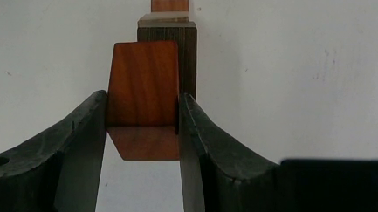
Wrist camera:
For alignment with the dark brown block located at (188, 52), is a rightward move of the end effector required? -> yes
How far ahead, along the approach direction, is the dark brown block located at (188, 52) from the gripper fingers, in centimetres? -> about 3.0 cm
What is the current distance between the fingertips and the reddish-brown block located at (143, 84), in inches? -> about 0.3 in
